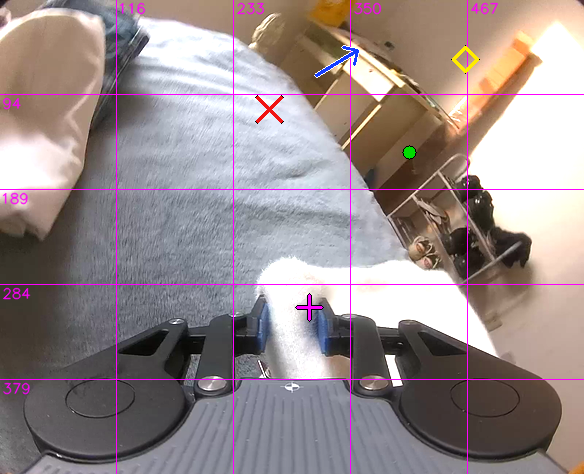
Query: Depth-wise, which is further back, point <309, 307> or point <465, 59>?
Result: point <465, 59>
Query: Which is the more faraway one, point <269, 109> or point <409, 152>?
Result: point <409, 152>
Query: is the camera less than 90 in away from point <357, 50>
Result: Yes.
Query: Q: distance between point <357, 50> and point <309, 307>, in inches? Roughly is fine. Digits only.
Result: 50
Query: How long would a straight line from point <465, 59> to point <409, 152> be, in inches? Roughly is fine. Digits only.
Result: 27
